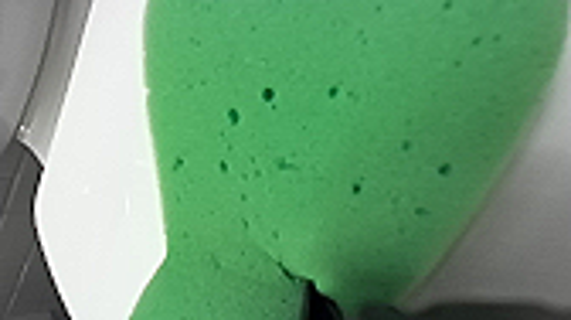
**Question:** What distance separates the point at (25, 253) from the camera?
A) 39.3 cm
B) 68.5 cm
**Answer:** B

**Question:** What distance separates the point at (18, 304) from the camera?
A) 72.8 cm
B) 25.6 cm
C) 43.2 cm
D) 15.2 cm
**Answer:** A

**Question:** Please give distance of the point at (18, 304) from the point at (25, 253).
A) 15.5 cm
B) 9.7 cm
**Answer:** A

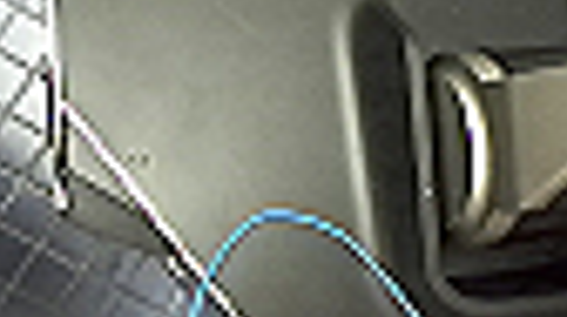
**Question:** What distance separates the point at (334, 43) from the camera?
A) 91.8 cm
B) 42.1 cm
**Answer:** B

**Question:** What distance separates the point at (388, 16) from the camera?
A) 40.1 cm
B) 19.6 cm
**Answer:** A

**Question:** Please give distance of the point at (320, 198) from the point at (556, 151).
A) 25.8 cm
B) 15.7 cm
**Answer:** B

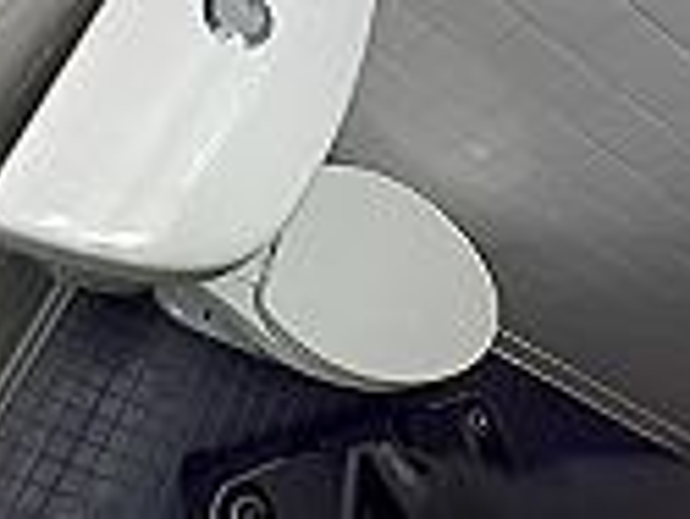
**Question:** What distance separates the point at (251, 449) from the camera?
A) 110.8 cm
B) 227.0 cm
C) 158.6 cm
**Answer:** A

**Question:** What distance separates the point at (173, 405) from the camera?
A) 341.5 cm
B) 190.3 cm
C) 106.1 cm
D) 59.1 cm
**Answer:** C

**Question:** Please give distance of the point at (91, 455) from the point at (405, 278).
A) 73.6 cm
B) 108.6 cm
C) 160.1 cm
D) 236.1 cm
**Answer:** A

